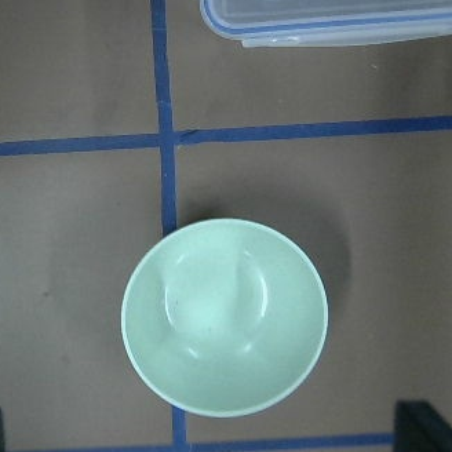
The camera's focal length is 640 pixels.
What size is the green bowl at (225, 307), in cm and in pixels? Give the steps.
Physical size ≈ 13.5 cm
Edges: (121, 318), (327, 318)
Size in the image = 327 − 121 = 206 px
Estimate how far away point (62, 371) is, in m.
0.48
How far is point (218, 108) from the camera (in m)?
0.45
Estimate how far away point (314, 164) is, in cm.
45.6
